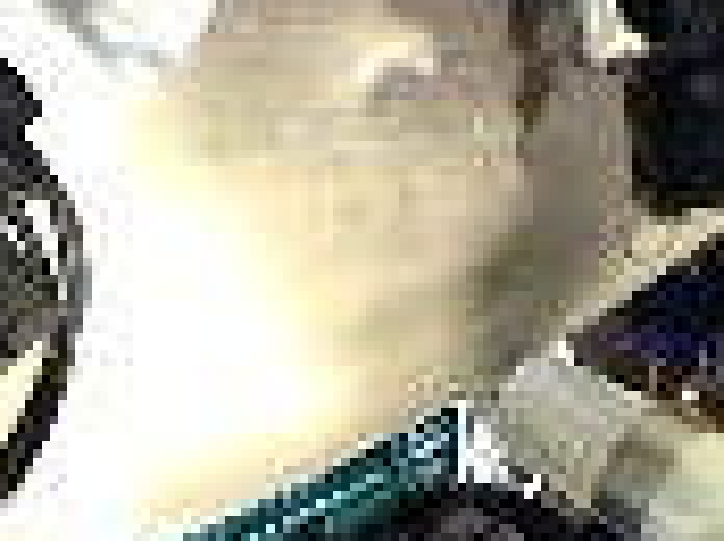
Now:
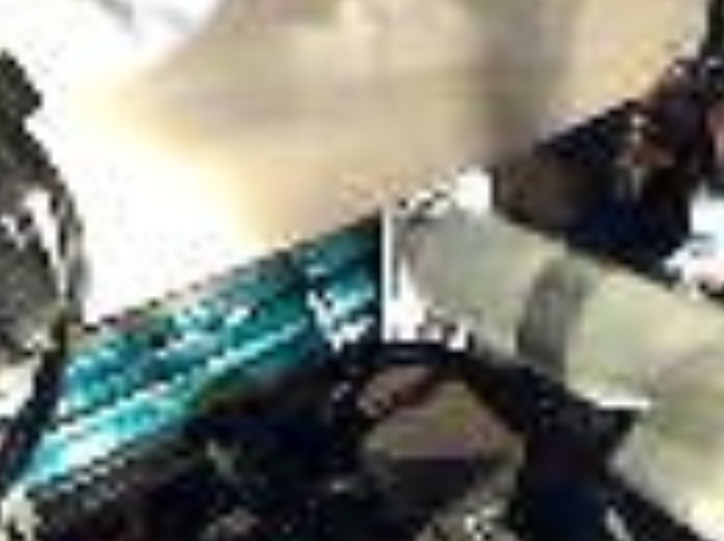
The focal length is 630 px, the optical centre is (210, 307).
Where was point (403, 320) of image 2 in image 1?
[477, 466]
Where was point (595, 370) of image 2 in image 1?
[673, 536]
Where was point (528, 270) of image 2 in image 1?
[611, 429]
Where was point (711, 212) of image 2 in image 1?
out of view
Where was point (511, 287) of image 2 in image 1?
[594, 446]
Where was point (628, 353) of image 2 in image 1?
[697, 517]
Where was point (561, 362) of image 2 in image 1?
[640, 525]
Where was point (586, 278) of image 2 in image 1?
[669, 441]
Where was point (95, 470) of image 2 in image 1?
out of view
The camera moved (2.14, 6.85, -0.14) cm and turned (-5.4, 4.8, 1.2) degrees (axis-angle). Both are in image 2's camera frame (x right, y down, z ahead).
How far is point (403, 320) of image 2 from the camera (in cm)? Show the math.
Same point in image 1: (477, 466)
Lens distortion: too large to triangulate
Depth ~ 53.7 cm
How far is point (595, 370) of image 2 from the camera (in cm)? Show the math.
Same point in image 1: (673, 536)
Lens distortion: too large to triangulate
Depth ~ 37.6 cm
